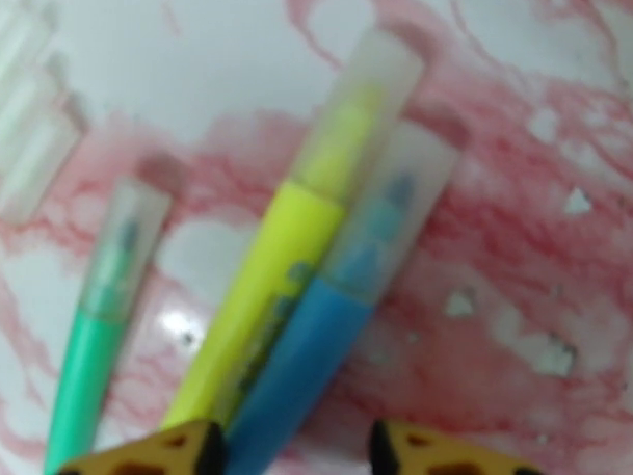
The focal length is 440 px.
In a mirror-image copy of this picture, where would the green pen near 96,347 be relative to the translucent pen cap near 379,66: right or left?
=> Right.
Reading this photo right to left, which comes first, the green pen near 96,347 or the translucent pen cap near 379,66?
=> The translucent pen cap.
